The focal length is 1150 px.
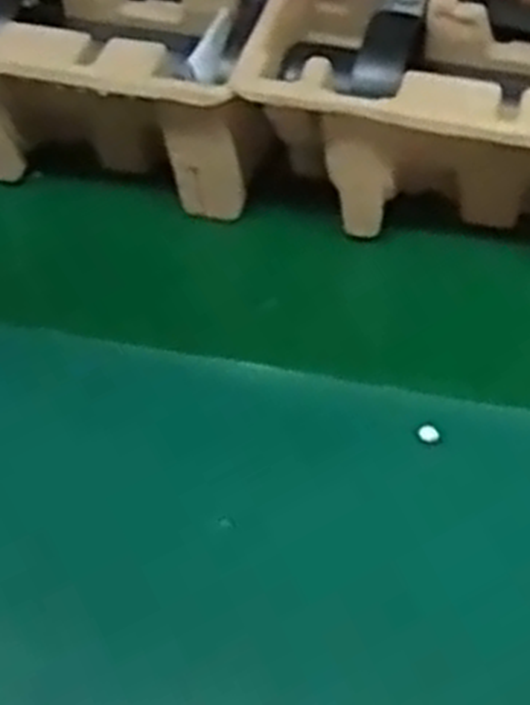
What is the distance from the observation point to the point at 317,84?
0.566 m

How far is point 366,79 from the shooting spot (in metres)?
0.586

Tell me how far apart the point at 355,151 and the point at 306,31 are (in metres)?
0.114

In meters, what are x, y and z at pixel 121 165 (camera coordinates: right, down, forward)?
(-0.087, -0.115, 0.700)

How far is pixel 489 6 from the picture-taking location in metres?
0.625

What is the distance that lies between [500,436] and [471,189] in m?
0.145

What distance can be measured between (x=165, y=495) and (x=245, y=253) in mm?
213

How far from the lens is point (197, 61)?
0.616m

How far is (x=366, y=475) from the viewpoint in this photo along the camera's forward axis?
541 millimetres

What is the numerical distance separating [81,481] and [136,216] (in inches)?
7.65

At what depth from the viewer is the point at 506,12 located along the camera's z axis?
62.0 centimetres

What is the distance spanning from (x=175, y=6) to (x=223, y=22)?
0.153 ft

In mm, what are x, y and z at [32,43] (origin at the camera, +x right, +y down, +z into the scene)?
(-126, -167, 615)

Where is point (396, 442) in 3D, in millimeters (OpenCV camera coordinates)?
(62, 41, 551)

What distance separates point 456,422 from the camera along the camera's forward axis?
1.835ft

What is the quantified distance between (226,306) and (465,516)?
267 mm

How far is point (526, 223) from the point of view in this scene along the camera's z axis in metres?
0.642

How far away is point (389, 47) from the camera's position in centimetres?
58.6
